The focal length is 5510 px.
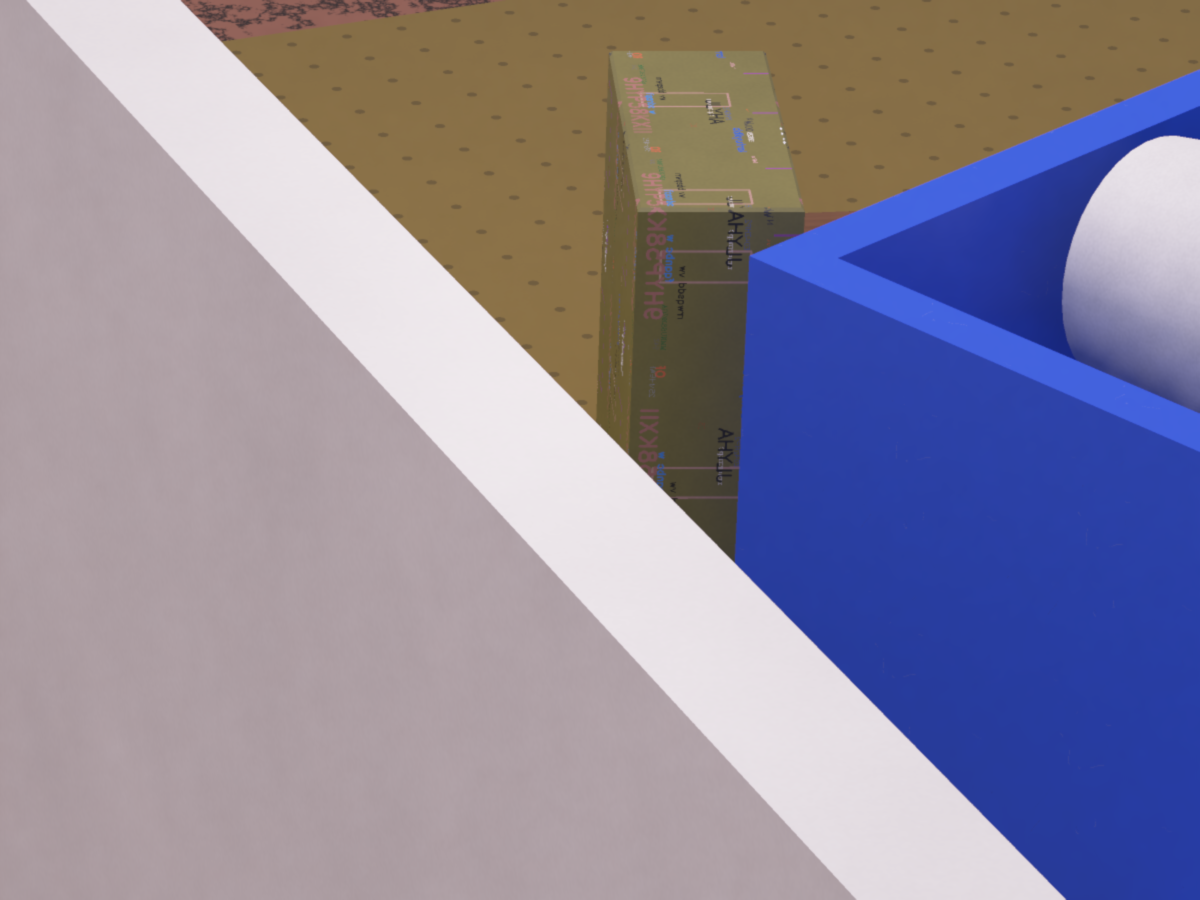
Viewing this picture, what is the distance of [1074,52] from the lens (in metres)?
1.765

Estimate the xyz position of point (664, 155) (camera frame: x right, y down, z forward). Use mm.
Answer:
(15, -68, 1277)

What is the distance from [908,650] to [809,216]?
30.0 cm

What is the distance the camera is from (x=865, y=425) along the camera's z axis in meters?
1.206

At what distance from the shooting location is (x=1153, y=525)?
3.782 feet

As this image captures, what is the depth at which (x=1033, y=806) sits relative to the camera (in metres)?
1.205

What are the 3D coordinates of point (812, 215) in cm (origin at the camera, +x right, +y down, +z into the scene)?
(5.8, -6.4, 149.8)

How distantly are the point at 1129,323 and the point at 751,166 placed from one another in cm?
9.7

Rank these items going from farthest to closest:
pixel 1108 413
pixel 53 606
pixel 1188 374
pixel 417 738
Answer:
pixel 1188 374 > pixel 1108 413 > pixel 53 606 > pixel 417 738

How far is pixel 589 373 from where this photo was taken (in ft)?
5.077

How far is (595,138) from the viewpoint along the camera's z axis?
66.64 inches

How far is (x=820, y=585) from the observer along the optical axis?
1.232 m

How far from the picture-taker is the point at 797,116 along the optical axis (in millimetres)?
1712

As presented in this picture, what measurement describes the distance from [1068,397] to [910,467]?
0.175 feet

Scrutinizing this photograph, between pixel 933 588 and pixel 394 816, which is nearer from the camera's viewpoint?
pixel 394 816

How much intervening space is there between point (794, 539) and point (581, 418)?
577 millimetres

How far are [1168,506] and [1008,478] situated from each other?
4.4 centimetres

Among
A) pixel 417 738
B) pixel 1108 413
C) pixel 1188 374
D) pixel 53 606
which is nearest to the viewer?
pixel 417 738

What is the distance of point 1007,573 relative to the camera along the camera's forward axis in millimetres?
1188

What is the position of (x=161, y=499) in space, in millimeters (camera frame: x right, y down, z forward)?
(-60, 7, 751)

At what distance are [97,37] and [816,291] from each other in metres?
0.461

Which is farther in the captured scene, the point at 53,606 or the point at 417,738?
the point at 53,606
